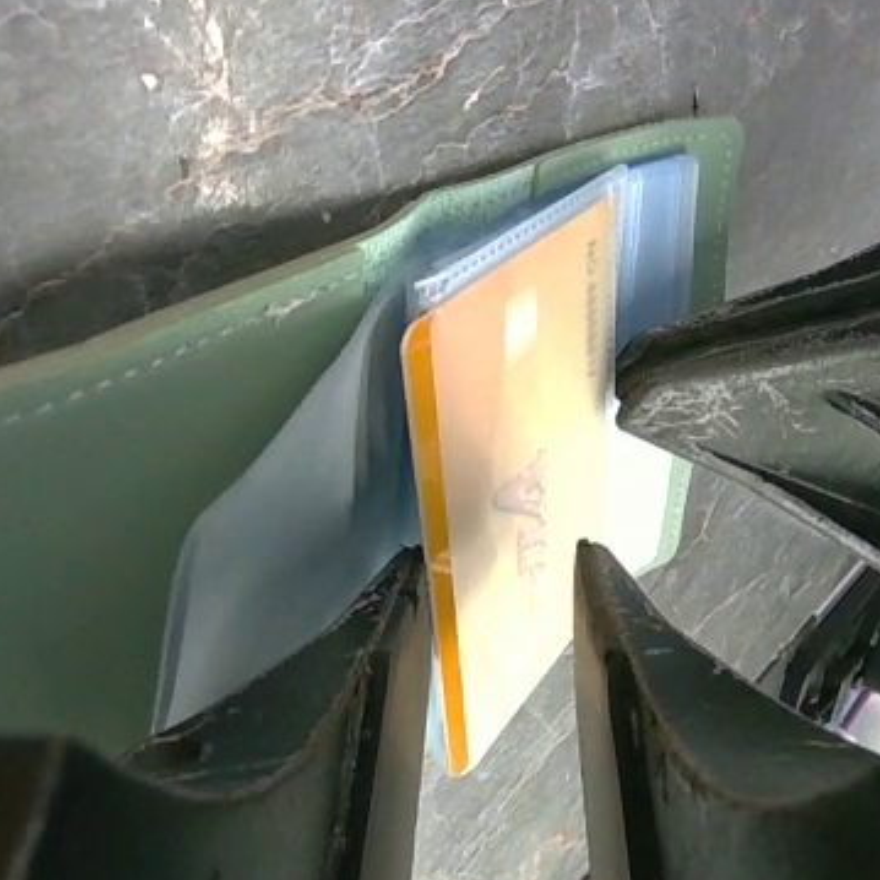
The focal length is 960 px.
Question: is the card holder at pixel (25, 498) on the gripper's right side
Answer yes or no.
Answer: no

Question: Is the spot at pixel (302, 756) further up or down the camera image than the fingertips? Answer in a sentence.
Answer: The spot at pixel (302, 756) is further down in the camera image.

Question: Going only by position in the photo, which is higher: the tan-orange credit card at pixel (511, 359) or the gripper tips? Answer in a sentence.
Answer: The tan-orange credit card at pixel (511, 359) is higher in the photo.

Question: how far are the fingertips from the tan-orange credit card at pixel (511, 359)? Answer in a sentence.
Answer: From the end effector fingertips to the tan-orange credit card at pixel (511, 359) it is 3.3 centimetres.

